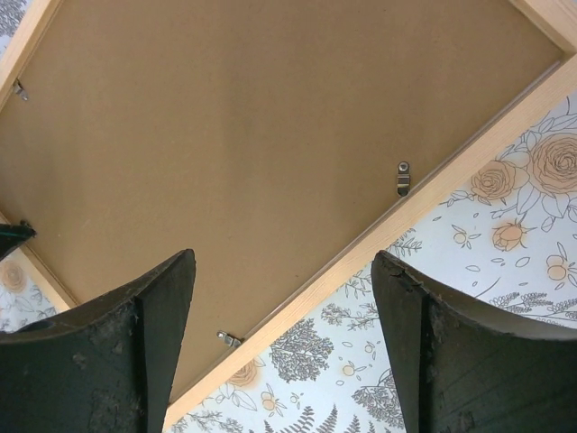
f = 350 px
Is the right half of the image free of the metal clip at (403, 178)? Answer: No
Would cropping away the left half of this picture keep the metal clip in view? Answer: Yes
